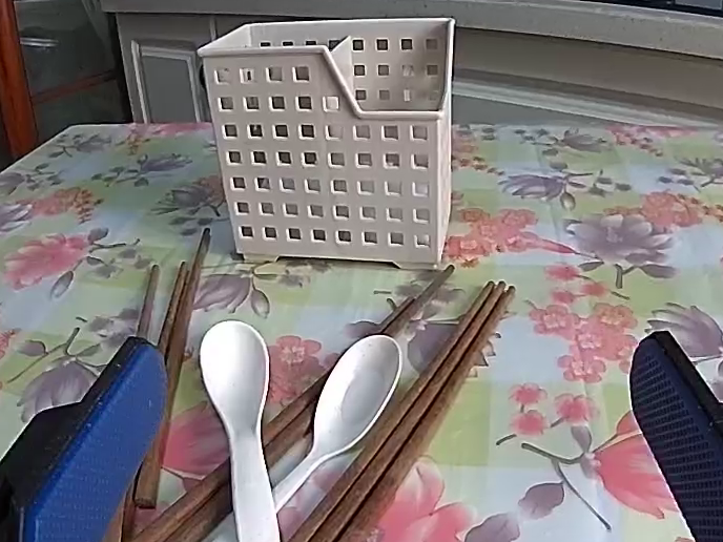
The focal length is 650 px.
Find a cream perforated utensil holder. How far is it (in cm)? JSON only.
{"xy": [335, 144], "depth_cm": 39.2}
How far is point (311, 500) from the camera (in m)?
0.255
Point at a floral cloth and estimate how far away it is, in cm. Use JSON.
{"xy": [711, 322], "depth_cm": 34.8}
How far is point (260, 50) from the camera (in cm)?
37.2
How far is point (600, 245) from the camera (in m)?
0.440
